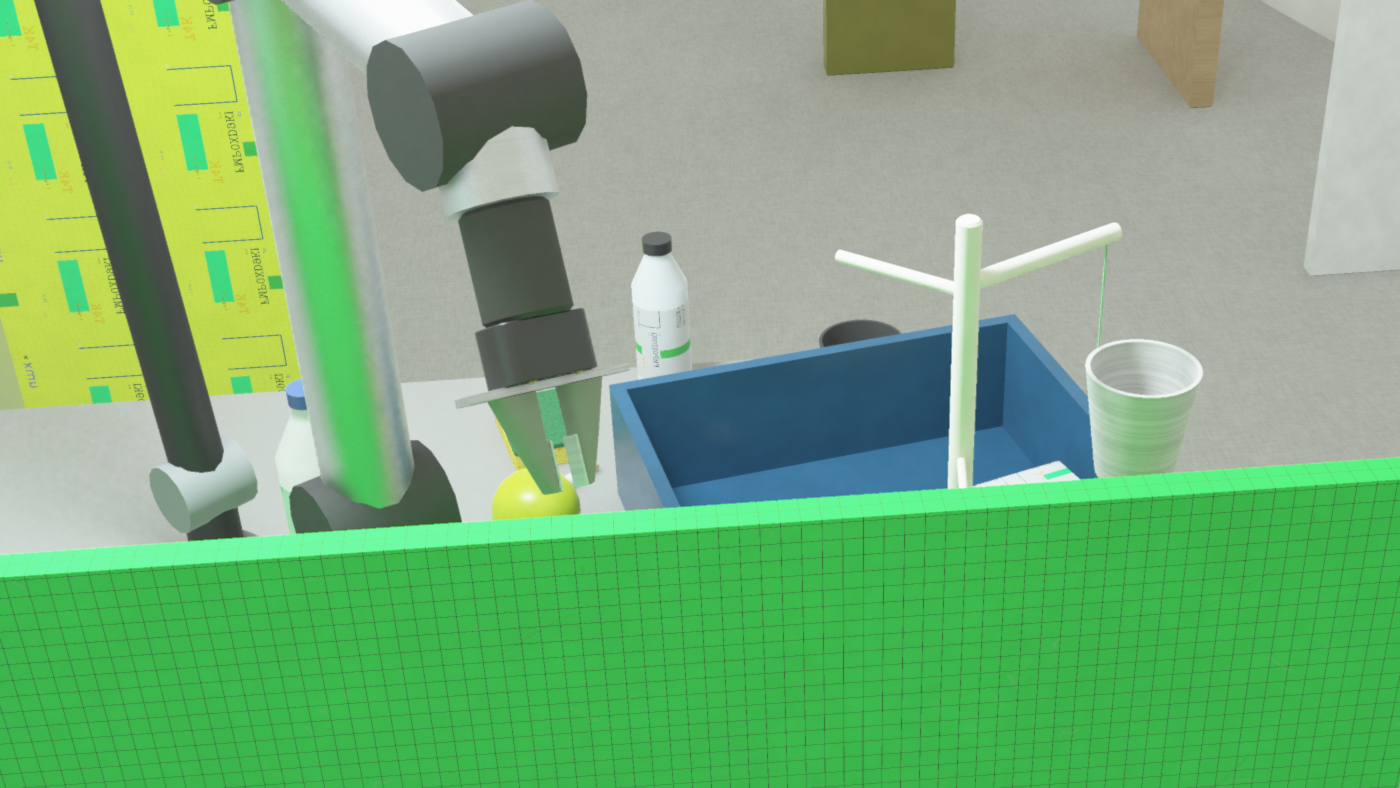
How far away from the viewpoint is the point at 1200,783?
105.7 cm

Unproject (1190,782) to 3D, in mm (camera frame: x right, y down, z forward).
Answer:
(282, 224, 1056)

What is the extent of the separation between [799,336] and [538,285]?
2.621 meters

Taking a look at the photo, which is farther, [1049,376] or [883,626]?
[1049,376]

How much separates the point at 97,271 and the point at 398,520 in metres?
1.742

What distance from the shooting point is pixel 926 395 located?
1767 millimetres

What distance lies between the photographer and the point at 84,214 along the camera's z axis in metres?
2.896

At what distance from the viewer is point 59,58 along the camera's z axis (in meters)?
1.400

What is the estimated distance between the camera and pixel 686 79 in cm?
492.3

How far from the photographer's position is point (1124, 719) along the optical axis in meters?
1.029

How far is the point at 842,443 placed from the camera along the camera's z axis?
1.769 meters

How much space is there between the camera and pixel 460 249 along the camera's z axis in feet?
13.481

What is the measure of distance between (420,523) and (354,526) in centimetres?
5.3

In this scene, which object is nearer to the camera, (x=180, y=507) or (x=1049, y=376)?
(x=180, y=507)

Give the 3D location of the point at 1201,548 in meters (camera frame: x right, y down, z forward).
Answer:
(0.265, 0.082, 0.970)

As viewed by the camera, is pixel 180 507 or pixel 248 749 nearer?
pixel 248 749

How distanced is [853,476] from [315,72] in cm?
72.1
